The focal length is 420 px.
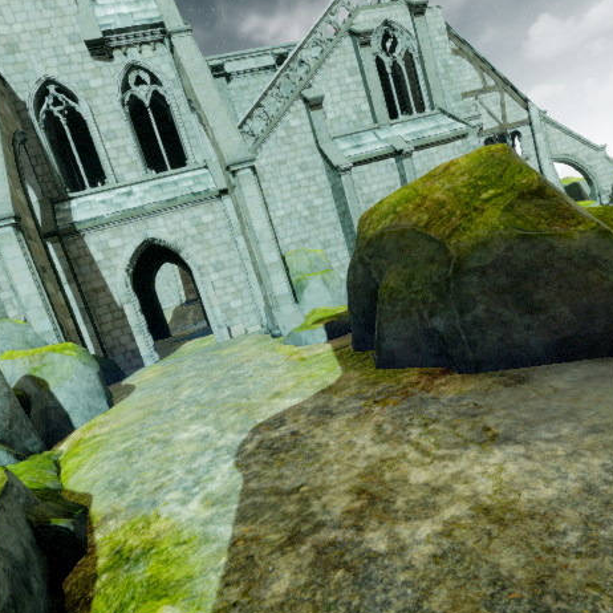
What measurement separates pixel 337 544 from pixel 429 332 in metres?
4.10

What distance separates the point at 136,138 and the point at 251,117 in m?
4.98

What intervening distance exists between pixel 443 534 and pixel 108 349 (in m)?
16.1

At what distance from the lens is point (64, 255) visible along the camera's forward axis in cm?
1586

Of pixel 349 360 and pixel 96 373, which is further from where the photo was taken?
pixel 96 373

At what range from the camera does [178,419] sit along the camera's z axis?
818 centimetres

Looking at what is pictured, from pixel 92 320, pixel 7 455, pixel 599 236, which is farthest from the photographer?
pixel 92 320

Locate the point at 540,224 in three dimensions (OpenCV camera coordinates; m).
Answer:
(3.43, -1.19, 6.23)

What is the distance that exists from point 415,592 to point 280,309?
1161cm

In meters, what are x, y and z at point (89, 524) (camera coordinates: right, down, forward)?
(-2.73, 2.75, 5.26)

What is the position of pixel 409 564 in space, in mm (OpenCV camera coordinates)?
(727, 1826, 2917)

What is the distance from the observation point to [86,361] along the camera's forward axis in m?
10.8

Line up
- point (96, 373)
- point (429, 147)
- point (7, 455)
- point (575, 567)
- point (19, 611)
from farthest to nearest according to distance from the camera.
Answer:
point (429, 147) > point (96, 373) > point (7, 455) > point (19, 611) > point (575, 567)

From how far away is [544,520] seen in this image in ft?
9.64

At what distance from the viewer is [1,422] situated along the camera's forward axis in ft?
27.1

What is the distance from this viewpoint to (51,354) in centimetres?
1068

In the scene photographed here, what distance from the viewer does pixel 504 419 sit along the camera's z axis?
4.48m

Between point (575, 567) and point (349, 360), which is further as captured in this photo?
point (349, 360)

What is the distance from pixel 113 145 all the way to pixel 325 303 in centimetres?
1066

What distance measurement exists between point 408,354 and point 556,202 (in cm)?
325

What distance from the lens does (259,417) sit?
6.92 m

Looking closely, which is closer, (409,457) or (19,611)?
(19,611)

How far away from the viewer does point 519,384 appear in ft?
17.1
